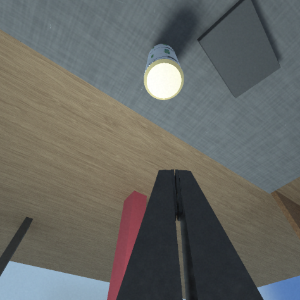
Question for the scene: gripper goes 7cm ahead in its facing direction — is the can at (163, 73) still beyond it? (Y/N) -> Y
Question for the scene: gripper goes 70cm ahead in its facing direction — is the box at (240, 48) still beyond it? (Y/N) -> N
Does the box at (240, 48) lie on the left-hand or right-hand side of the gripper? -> right
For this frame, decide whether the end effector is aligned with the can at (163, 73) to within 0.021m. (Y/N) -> Y
